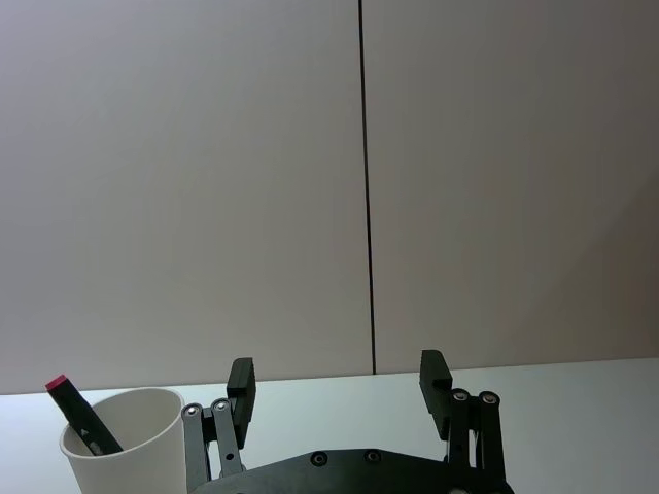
depth reading for the spot at (620, 91) = 45.8 centimeters
camera-to-spot at (635, 83) distance = 45.6 centimeters
the spot at (207, 50) or the spot at (196, 350) nearer camera = The spot at (207, 50)
the spot at (620, 91) to the spot at (464, 49) straight line = 18.5 centimeters
the spot at (129, 357)/the spot at (464, 49) farther from lens = The spot at (129, 357)
depth at the spot at (416, 192) = 49.7 centimeters
